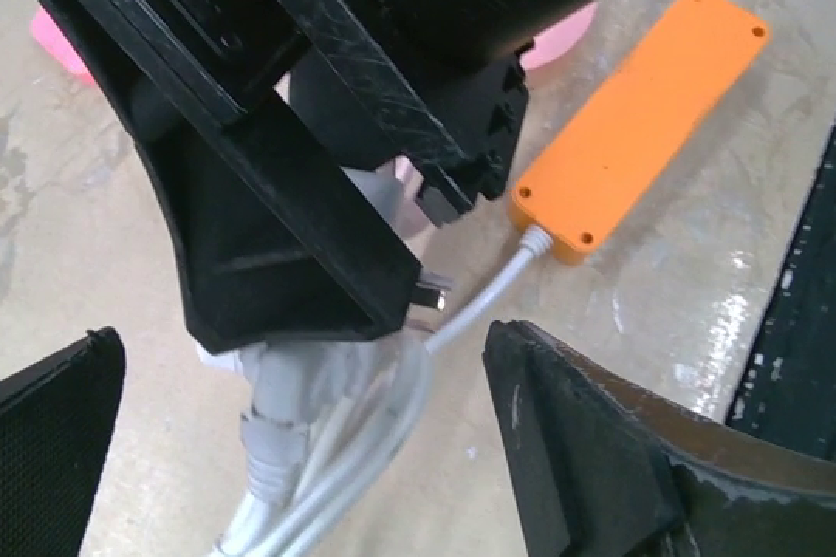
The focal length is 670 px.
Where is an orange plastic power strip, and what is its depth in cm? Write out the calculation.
Pixel: (585, 180)
Endpoints: (600, 89), (675, 153)
Size in pixels = √((675 − 600)² + (153 − 89)²) = 99 px
True size ≈ 4.9 cm
Distance from the camera = focal length × true size / size in pixels = 670 × 4.9 / 99 = 33.2 cm
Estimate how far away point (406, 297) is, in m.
0.14
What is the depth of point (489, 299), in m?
0.34
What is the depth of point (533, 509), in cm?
13.2
